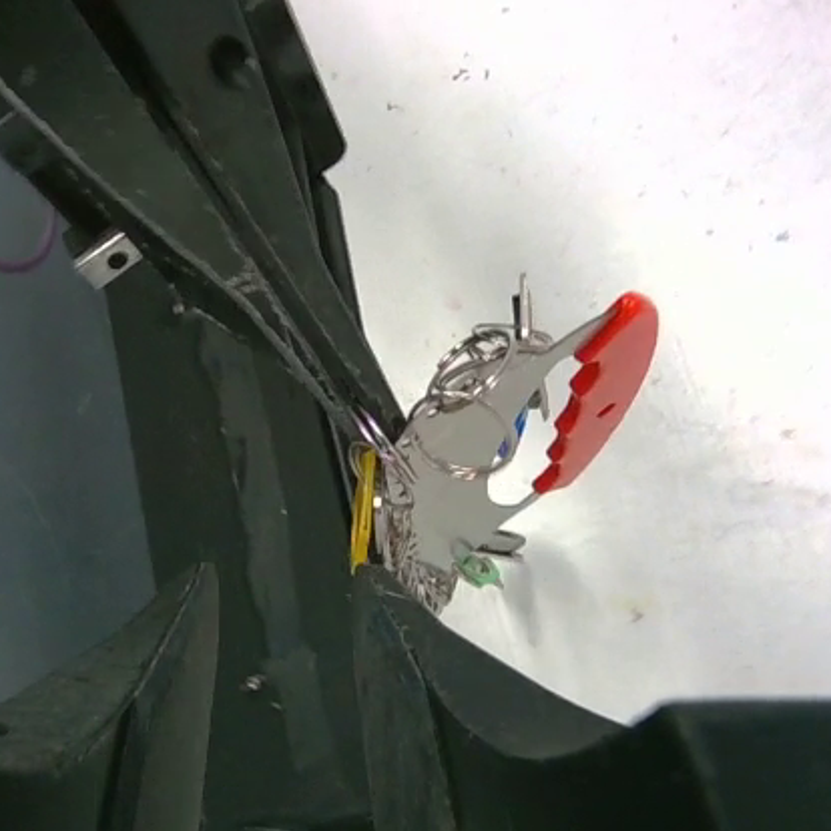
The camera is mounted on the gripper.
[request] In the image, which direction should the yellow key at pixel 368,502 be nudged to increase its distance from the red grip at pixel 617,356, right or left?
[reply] left
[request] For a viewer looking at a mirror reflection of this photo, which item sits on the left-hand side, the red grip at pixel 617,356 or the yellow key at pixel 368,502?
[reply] the red grip
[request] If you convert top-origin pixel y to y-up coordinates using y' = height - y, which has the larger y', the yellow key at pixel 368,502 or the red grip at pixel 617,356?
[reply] the red grip
